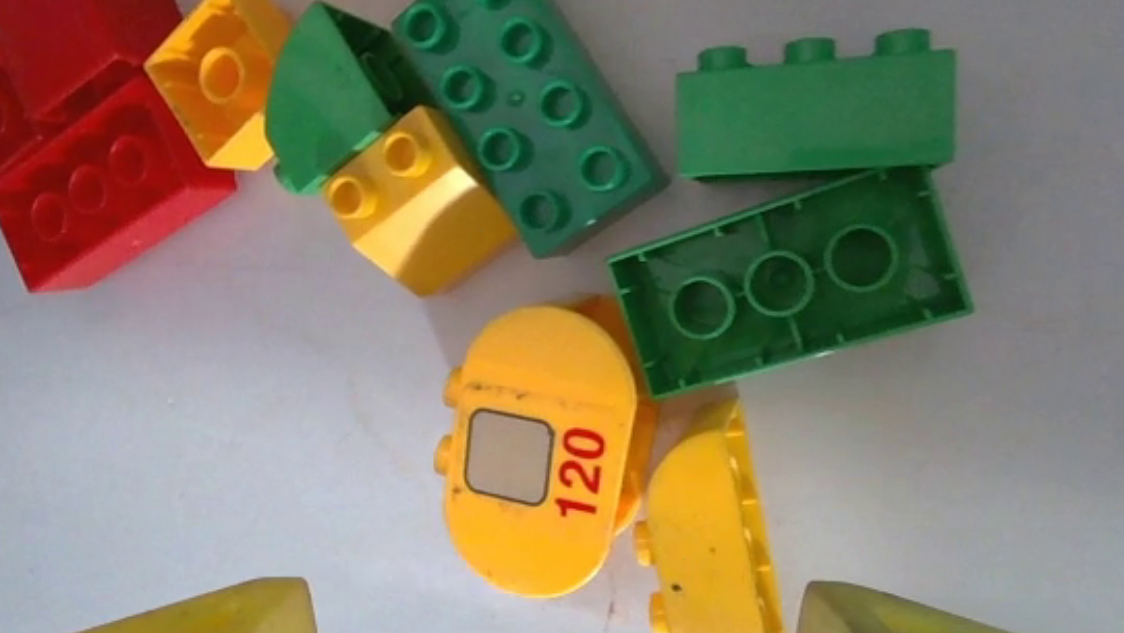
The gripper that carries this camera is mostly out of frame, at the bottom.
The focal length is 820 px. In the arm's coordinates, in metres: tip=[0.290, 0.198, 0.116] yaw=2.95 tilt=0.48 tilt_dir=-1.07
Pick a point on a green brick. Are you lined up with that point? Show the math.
Green brick: pixel (847, 264)
Going straight down, the gripper lands at: (667, 463)
Offset right in the picture ≈ 0.032 m
Offset up in the picture ≈ 0.040 m
Picture right, in the arm's axes = (cos(yaw), sin(yaw)) = (cos(2.95), sin(2.95)) = (-0.982, 0.190)
Picture up, in the arm's axes = (-sin(yaw), cos(yaw)) = (-0.190, -0.982)
Move = offset right × picture right + offset up × picture up = 0.032 × (-0.982, 0.190) + 0.040 × (-0.190, -0.982) = (-0.039, -0.033) m
Goal = tip + move = (0.290, 0.198) + (-0.039, -0.033) = (0.251, 0.165) m
Distance to move = √((-0.039)² + (-0.033)²) = 0.051 m
Lined up (within 0.02 m)? 0.051 ≥ 0.02, so no
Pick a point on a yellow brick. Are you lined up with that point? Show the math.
Yellow brick: pixel (210, 69)
Going straight down, the gripper lands at: (667, 463)
Offset right in the picture ≈ -0.115 m
Offset up in the picture ≈ 0.085 m
Picture right, in the arm's axes = (cos(yaw), sin(yaw)) = (cos(2.95), sin(2.95)) = (-0.982, 0.190)
Picture up, in the arm's axes = (-sin(yaw), cos(yaw)) = (-0.190, -0.982)
Move = offset right × picture right + offset up × picture up = -0.115 × (-0.982, 0.190) + 0.085 × (-0.190, -0.982) = (0.097, -0.105) m
Goal = tip + move = (0.290, 0.198) + (0.097, -0.105) = (0.387, 0.093) m
Distance to move = √(0.097² + (-0.105)²) = 0.143 m
Lined up (within 0.02 m)? 0.143 ≥ 0.02, so no
